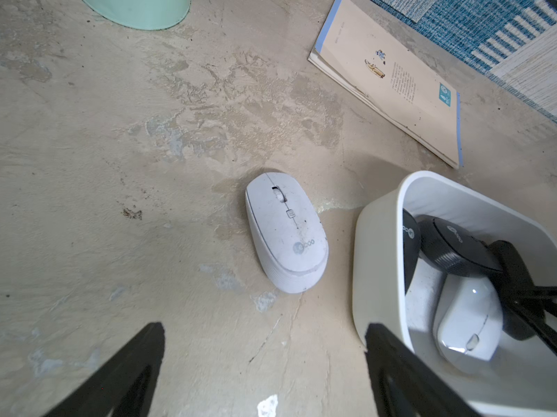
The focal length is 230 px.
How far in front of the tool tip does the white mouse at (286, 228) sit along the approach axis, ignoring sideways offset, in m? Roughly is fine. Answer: 0.09
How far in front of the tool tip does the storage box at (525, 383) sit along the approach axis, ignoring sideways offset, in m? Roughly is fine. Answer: 0.07
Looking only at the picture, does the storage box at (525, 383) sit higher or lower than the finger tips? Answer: lower
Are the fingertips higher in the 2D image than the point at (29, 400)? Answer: yes
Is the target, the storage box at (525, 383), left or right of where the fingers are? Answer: right
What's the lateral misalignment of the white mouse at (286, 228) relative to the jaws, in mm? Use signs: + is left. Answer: -14
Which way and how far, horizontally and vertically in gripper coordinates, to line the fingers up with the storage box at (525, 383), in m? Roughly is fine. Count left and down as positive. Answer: -0.25, 0.17
